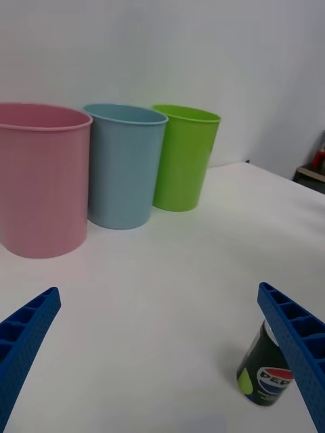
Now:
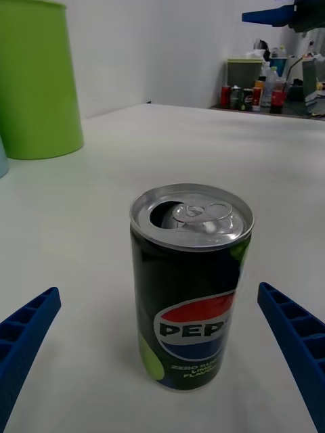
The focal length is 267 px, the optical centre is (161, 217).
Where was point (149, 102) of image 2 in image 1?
[247, 161]
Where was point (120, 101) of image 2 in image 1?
[226, 159]
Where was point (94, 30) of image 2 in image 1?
[226, 109]
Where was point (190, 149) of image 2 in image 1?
[278, 232]
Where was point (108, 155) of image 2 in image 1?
[216, 220]
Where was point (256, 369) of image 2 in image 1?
[296, 410]
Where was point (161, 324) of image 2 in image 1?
[262, 371]
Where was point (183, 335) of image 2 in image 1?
[270, 380]
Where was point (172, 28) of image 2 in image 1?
[287, 103]
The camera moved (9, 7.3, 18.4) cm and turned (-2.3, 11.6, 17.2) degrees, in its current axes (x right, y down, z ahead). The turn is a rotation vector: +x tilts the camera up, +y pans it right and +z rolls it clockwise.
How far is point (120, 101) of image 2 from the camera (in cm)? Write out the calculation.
In image 1: (226, 159)
Lens distortion: small
With the camera's turn undone = (226, 159) rotated by (2.3, -11.6, -17.2) degrees = (151, 141)
Parallax in y = 141 - 101 = 40 px
Pixels from centre = 141 - 217 = -76 px
Depth = (focal length * move down - pixels from centre * move ahead) / parallax = (267 * 7.3 - (-76) * 18.4) / 40 = (1949.1 - (-1398.4)) / 40 = 3347.5 / 40 = 83.7 cm
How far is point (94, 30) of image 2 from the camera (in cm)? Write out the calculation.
In image 1: (226, 109)
Lens distortion: too large to triangulate
Depth by eye ~ 66.8 cm
